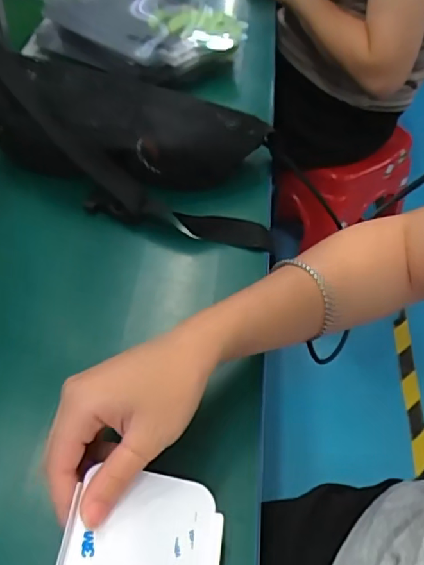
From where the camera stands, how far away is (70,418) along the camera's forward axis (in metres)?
0.269

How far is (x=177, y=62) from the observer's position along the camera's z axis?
604 millimetres

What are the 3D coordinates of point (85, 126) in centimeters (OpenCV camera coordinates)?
(-11.8, -14.6, 48.5)

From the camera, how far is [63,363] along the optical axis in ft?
1.248

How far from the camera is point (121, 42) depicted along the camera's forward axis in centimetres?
59.7

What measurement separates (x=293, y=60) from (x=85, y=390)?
762 mm

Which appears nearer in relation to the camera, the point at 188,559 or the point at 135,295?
the point at 188,559

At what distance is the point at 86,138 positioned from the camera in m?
0.459

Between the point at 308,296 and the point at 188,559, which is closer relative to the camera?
the point at 188,559

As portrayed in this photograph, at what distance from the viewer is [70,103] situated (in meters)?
0.488

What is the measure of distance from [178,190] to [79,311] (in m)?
0.165

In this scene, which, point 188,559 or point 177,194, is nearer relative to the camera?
point 188,559

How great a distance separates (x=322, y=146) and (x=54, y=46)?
53.3cm

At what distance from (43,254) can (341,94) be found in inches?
25.96

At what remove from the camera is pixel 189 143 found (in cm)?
49.6

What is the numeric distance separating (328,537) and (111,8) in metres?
0.642

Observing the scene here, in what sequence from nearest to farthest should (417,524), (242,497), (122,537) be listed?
(122,537)
(242,497)
(417,524)

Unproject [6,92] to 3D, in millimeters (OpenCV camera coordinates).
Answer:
(-186, -172, 470)

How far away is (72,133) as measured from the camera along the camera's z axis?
461 millimetres

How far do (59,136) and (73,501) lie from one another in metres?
0.317

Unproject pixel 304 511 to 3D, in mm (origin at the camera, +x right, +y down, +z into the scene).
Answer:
(89, 222, 492)

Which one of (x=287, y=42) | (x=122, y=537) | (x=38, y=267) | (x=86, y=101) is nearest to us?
(x=122, y=537)

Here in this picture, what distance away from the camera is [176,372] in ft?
0.943
